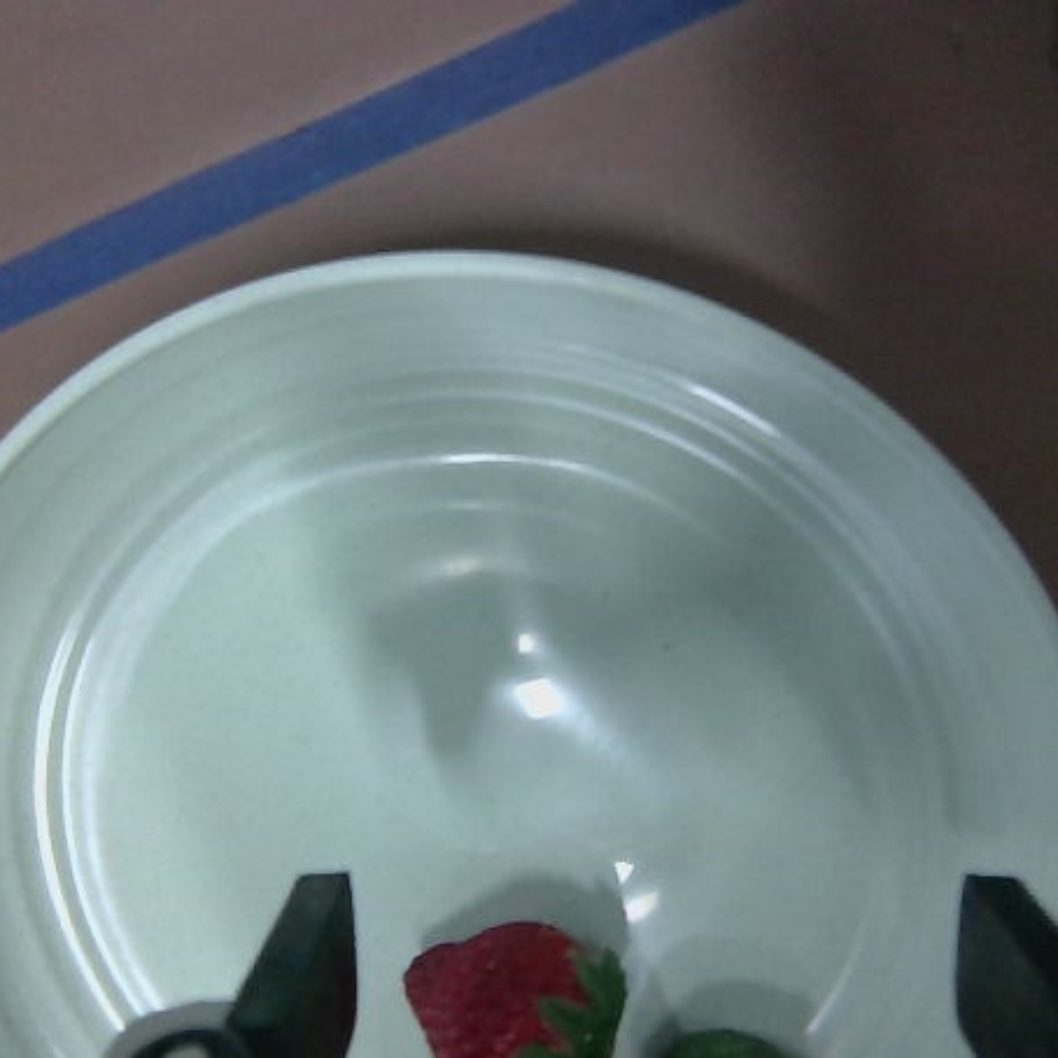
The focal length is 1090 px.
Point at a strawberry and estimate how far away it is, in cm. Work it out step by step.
Position in the image: (516, 1003)
Edge pixels: (420, 1020), (618, 1020)
Apparent span = 618 - 420 = 198 px
Physical span: about 3.3 cm
Distance from the camera = focal length * physical span / apparent span = 1090 * 3.3 / 198 = 18.2 cm
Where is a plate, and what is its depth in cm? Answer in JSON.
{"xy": [504, 588], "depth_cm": 17.6}
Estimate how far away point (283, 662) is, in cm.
18.3
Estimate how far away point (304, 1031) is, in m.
0.12
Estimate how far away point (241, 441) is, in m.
0.17
